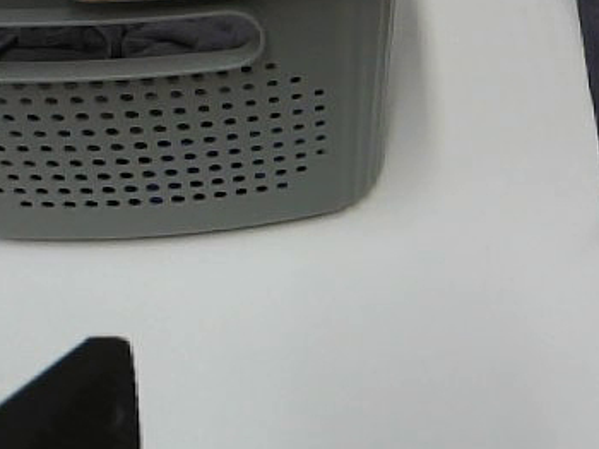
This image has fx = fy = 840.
**How far to the side of the end effector does the grey perforated basket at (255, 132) lie? A rough figure will do. Don't use digits.**
left: fifty-six millimetres

**Along the direction of approach, how far does the grey perforated basket lie ahead of the tips? A rough figure will do. Don't use digits.**
two hundred sixty-nine millimetres

